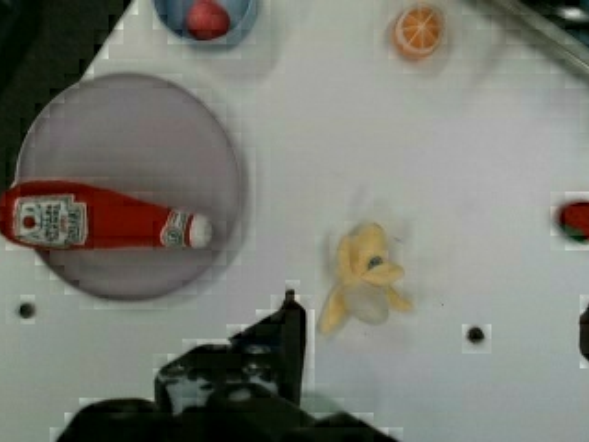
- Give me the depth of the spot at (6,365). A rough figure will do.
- Depth: 63 centimeters.
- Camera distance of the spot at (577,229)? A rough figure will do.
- 61 centimeters.
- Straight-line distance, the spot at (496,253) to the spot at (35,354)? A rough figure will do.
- I'd say 51 centimeters.
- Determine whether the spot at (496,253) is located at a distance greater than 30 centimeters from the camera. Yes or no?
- Yes
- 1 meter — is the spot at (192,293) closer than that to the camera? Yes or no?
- Yes
